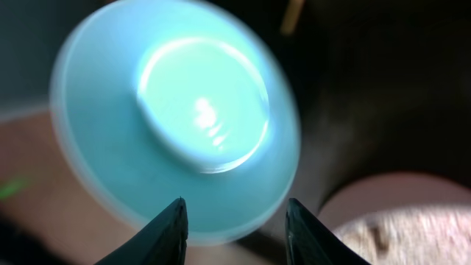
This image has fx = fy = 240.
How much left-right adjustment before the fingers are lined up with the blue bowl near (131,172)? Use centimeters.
left: 6.6 centimeters
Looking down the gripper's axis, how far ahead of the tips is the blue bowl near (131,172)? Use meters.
0.057 meters
